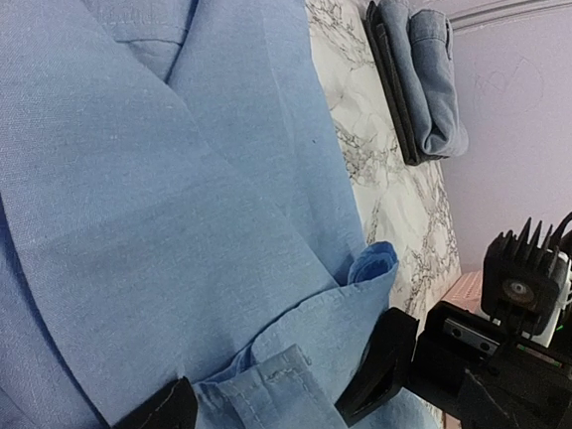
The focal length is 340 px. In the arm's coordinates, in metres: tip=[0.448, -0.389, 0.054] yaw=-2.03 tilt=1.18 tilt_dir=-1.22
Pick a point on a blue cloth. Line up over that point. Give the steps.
Blue cloth: at (420, 37)
Going straight down, the gripper lands at: (250, 389)
Gap right in the picture ≈ 0.203 m
Gap up in the picture ≈ 0.347 m
Picture right, in the arm's axes = (cos(yaw), sin(yaw)) = (cos(-2.03), sin(-2.03)) = (-0.443, -0.896)
Picture up, in the arm's axes = (-sin(yaw), cos(yaw)) = (0.896, -0.443)
Move = gap right · picture right + gap up · picture up = 0.203 · (-0.443, -0.896) + 0.347 · (0.896, -0.443) = (0.221, -0.336) m
Goal = tip + move = (0.448, -0.389) + (0.221, -0.336) = (0.669, -0.725) m
Length of the move = √(0.221² + (-0.336)²) = 0.402 m
Already lined up (within 0.02 m)? 0.402 ≥ 0.02, so no
